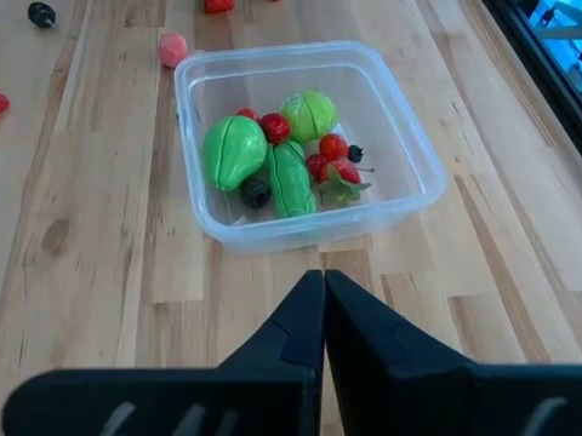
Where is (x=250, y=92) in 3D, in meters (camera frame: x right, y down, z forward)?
(-0.035, -0.108, 0.339)

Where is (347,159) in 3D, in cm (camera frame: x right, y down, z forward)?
(4.9, -5.1, 34.5)

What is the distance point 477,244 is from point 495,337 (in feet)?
0.253

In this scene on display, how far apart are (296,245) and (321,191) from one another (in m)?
0.053

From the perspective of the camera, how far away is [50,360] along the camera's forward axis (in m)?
0.250

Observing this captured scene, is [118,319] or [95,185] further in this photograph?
[95,185]

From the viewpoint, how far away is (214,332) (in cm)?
27.0

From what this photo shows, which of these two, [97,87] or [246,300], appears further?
[97,87]

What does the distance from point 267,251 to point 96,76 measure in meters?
0.254

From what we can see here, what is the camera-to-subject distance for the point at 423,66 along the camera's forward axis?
44.3 cm

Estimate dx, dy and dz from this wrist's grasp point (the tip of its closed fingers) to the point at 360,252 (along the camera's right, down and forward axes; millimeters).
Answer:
(45, 8, 203)

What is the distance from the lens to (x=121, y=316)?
0.882ft

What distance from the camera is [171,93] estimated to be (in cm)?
38.3

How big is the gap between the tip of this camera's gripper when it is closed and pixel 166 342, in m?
0.192

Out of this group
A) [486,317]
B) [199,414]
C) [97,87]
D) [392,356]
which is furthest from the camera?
[97,87]

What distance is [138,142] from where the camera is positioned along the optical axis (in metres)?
0.348

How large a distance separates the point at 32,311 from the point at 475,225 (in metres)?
0.346

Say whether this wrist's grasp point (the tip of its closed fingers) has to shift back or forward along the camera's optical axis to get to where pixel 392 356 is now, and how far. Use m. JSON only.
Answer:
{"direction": "back", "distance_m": 0.048}

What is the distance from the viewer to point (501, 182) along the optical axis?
1.194 ft

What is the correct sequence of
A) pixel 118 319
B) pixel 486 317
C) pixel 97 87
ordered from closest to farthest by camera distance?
pixel 118 319, pixel 486 317, pixel 97 87

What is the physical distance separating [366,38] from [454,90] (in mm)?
119

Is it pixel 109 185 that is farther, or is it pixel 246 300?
pixel 109 185

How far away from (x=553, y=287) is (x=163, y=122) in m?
0.361

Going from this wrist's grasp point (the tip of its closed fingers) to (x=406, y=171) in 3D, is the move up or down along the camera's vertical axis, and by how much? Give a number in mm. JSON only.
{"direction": "up", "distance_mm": 55}

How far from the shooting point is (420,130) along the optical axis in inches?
11.50

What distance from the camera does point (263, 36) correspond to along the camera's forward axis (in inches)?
17.48

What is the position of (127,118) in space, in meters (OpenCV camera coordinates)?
(-0.151, -0.092, 0.362)
